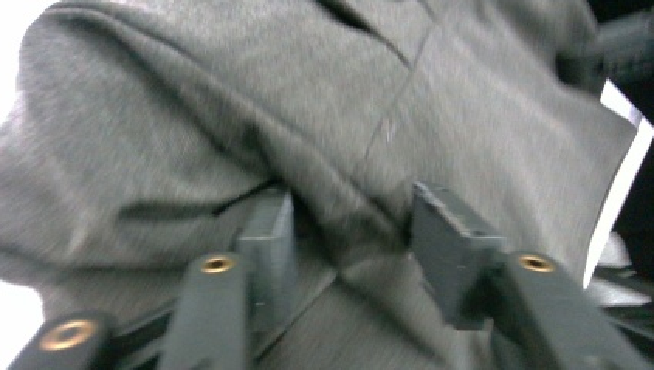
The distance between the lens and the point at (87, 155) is 81 millimeters.
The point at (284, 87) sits 95 millimeters from the camera.
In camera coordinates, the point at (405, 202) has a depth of 104 millimeters.
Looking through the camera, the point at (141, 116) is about 85 millimeters away.
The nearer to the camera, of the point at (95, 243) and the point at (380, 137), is the point at (95, 243).
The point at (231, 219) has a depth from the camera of 90 millimeters.
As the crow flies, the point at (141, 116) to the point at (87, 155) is 16 millimeters.
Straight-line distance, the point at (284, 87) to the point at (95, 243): 62 millimeters.
